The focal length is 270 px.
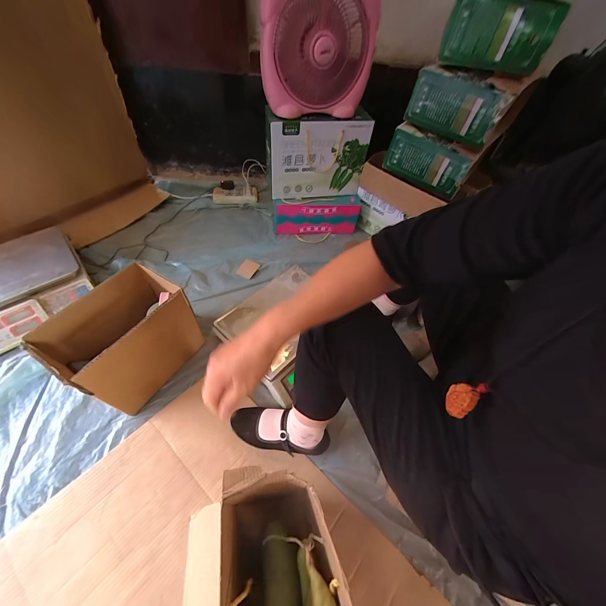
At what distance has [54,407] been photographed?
67.5 cm

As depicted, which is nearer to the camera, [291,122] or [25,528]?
[25,528]

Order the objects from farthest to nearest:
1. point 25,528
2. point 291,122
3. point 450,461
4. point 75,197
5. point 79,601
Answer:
point 75,197 > point 291,122 > point 25,528 > point 79,601 > point 450,461

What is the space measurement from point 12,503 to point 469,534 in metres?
0.85

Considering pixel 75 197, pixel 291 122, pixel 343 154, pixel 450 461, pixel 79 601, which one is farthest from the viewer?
pixel 75 197

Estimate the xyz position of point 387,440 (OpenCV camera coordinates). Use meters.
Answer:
(0.115, 0.187, 0.369)

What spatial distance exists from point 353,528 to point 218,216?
45.34 inches

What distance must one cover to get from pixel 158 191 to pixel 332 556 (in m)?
1.40

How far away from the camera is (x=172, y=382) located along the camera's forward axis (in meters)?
0.73

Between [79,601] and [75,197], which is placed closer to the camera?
[79,601]

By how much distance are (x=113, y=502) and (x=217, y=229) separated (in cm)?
91.8

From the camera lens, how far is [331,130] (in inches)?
35.65

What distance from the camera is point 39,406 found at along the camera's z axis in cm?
67.7

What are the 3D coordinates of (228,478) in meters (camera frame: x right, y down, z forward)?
(-0.117, 0.275, 0.426)

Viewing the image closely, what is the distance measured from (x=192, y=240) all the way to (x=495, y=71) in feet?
3.61

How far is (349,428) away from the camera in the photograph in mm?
699

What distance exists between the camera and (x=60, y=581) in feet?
1.63

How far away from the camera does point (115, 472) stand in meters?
0.60

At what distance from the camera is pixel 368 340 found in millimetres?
370

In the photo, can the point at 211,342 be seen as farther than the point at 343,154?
No

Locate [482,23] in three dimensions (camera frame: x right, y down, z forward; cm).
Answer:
(46.9, -73.1, 70.9)

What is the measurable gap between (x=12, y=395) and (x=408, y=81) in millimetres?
1546

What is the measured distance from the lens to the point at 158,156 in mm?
1195
